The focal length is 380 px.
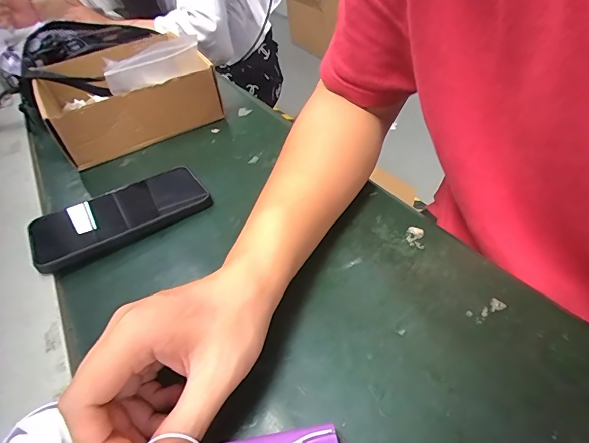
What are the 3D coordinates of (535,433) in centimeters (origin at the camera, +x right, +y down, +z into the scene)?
(13.2, 11.6, 21.0)

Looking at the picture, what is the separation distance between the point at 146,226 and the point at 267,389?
0.638 ft

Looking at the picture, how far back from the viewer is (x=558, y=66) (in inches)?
8.61

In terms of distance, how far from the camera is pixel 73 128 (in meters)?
0.423

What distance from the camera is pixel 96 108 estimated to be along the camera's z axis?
427mm

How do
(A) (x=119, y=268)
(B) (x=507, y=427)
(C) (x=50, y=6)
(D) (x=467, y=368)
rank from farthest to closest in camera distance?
(C) (x=50, y=6), (A) (x=119, y=268), (D) (x=467, y=368), (B) (x=507, y=427)

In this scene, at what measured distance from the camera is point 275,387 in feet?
0.805

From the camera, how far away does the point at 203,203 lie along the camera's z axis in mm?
385

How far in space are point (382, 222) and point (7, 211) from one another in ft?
1.257

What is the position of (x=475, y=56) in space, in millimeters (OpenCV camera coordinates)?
(124, -113, 263)

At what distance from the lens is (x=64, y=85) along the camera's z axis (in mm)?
495

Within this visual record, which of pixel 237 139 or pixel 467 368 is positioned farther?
pixel 237 139

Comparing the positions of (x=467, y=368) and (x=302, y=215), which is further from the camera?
(x=302, y=215)

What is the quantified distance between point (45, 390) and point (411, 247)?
0.931 ft

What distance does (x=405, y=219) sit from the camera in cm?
34.7

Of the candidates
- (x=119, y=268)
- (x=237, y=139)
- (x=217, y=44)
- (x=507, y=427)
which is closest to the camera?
(x=507, y=427)

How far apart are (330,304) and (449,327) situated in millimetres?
83

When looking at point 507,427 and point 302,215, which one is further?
point 302,215

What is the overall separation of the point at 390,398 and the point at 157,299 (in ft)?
0.495

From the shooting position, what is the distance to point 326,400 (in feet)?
0.775

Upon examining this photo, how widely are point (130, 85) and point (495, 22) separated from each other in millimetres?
375

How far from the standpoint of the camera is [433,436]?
0.706 feet

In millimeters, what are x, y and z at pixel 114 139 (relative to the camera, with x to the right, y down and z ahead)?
(-214, -98, 456)
